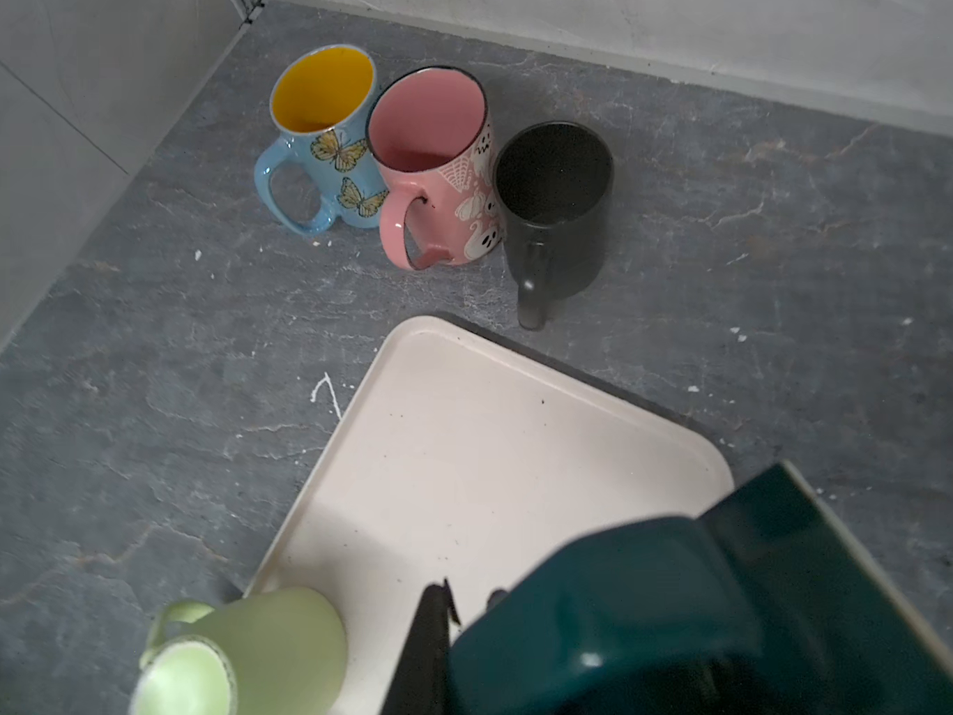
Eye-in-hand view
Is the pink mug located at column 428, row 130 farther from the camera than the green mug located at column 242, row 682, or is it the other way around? the pink mug
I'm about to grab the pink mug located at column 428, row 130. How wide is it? approx. 75mm
